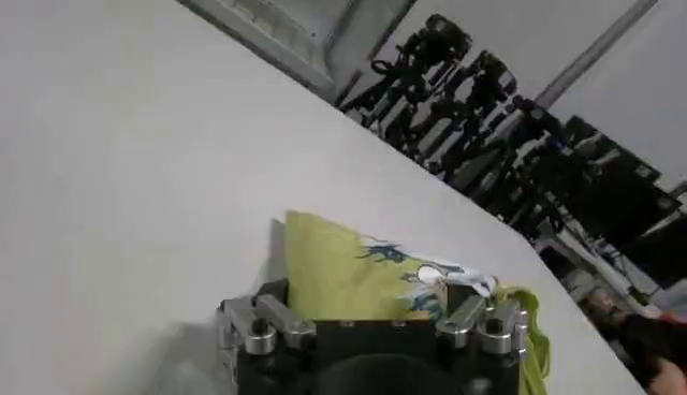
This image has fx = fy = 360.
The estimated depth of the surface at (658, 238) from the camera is 169.9 cm.
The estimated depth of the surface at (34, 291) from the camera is 13.3 cm.
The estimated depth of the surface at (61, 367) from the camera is 12.2 cm.
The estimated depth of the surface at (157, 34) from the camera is 35.5 cm.
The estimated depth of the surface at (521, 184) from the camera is 147.3 cm.
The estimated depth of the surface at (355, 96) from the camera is 137.1 cm.
